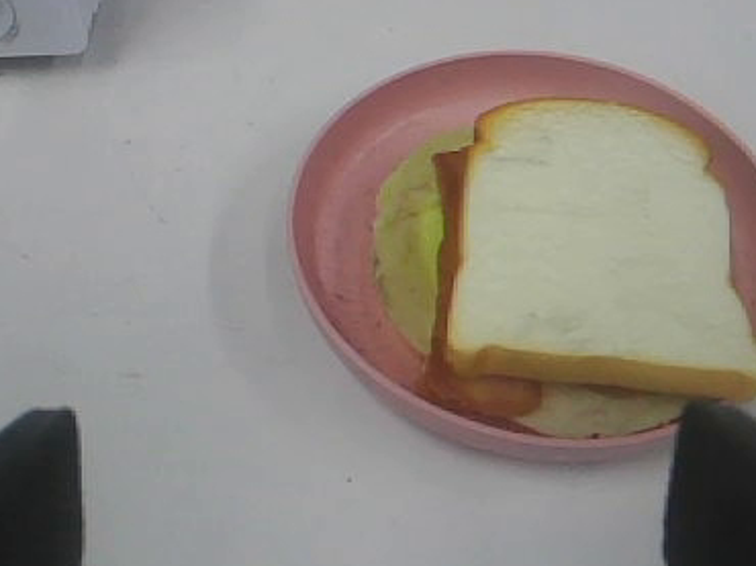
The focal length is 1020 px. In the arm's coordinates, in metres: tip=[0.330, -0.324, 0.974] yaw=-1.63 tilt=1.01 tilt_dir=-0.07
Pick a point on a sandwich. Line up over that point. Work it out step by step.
Sandwich: pixel (591, 256)
Where the gripper would land: below the picture
Offset right in the picture ≈ 0.090 m
Offset up in the picture ≈ 0.168 m
Picture right, in the arm's axes = (cos(yaw), sin(yaw)) = (cos(-1.63), sin(-1.63)) = (-0.059, -0.998)
Picture up, in the arm's axes = (-sin(yaw), cos(yaw)) = (0.998, -0.059)
Move = offset right × picture right + offset up × picture up = 0.090 × (-0.059, -0.998) + 0.168 × (0.998, -0.059) = (0.162, -0.100) m
Goal = tip + move = (0.330, -0.324) + (0.162, -0.100) = (0.492, -0.424) m
Distance to move = √(0.162² + (-0.100)²) = 0.190 m
Lined up already (within 0.02 m)? 0.190 ≥ 0.02, so no
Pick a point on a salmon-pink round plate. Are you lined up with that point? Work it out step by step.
Salmon-pink round plate: pixel (338, 201)
Where the gripper would land: below the picture
Offset right in the picture ≈ -0.005 m
Offset up in the picture ≈ 0.230 m
Picture right, in the arm's axes = (cos(yaw), sin(yaw)) = (cos(-1.63), sin(-1.63)) = (-0.059, -0.998)
Picture up, in the arm's axes = (-sin(yaw), cos(yaw)) = (0.998, -0.059)
Move = offset right × picture right + offset up × picture up = -0.005 × (-0.059, -0.998) + 0.230 × (0.998, -0.059) = (0.230, -0.009) m
Goal = tip + move = (0.330, -0.324) + (0.230, -0.009) = (0.560, -0.333) m
Distance to move = √(0.230² + (-0.009)²) = 0.230 m
Lined up (within 0.02 m)? 0.230 ≥ 0.02, so no
